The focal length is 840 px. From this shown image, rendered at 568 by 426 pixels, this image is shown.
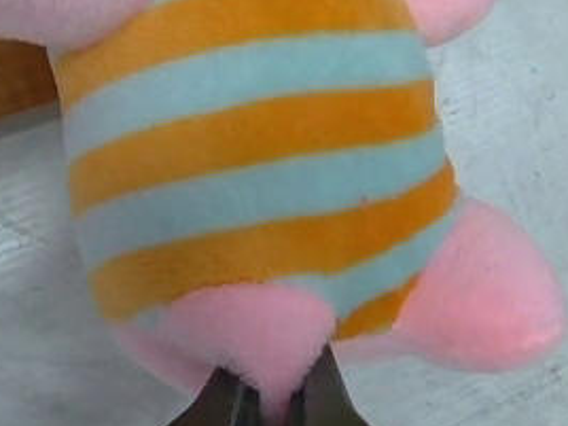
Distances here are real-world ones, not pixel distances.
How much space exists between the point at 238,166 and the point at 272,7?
25mm

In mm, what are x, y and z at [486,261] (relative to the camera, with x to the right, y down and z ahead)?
(38, 9, 155)

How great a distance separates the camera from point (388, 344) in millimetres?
154

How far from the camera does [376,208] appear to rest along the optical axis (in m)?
0.137

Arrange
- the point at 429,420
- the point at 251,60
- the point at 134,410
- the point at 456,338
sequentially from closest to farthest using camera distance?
the point at 251,60, the point at 456,338, the point at 134,410, the point at 429,420

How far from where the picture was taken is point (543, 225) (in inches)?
10.87

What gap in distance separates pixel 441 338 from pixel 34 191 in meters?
0.124

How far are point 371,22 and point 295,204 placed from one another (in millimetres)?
33

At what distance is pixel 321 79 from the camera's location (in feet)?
0.432

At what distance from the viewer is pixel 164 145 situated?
130 millimetres

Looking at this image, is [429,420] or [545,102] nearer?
[429,420]

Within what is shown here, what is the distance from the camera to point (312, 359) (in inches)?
5.05

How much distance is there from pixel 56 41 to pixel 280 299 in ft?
0.174

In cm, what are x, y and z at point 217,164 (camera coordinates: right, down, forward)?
(-1.0, -0.7, 12.9)

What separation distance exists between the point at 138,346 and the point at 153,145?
0.034m

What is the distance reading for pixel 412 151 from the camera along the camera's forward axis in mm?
142

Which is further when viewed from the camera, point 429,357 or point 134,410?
point 134,410

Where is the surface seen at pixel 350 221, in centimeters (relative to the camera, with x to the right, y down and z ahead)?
(1.1, 0.1, 13.5)

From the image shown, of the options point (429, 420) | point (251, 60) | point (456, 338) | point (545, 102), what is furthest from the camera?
point (545, 102)

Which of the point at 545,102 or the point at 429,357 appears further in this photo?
the point at 545,102

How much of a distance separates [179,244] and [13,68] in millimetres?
98

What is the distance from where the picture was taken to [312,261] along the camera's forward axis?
13.2 cm

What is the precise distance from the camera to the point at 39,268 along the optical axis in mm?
225
